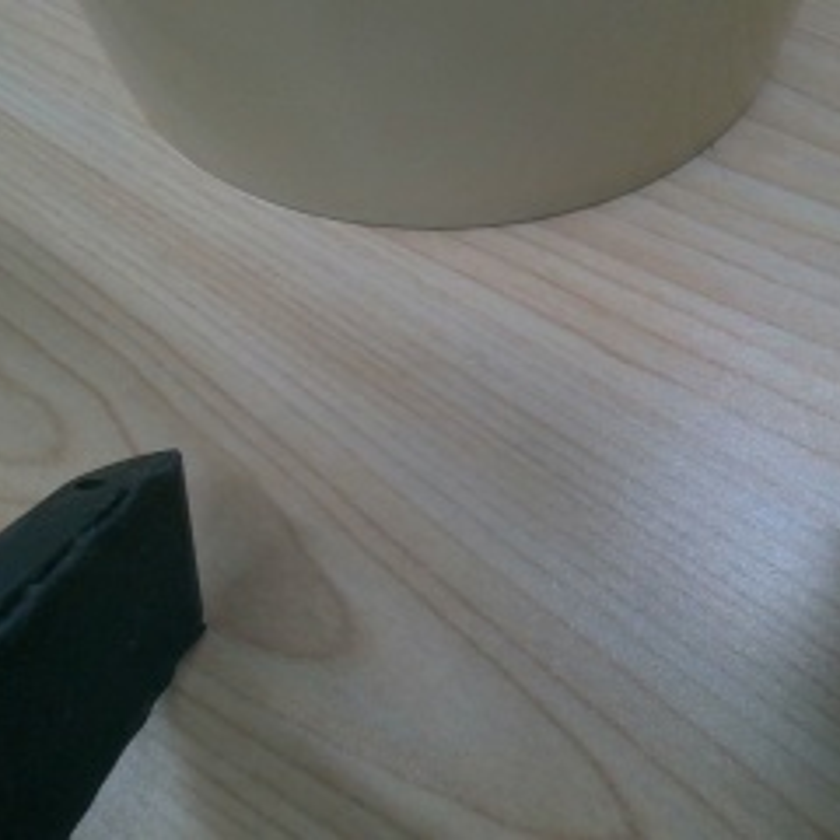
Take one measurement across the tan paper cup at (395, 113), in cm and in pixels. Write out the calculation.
Real size ≈ 10.0 cm
Endpoints: (148, 113), (736, 113)
Size in pixels = 736 - 148 = 588 px
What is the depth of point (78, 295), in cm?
11.9
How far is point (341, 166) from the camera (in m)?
0.114
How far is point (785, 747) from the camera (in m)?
0.089
